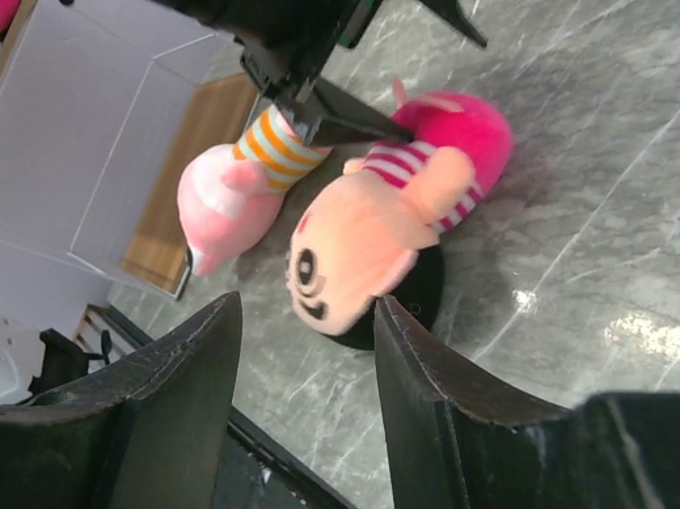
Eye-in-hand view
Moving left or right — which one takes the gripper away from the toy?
right
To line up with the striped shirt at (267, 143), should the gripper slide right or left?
left
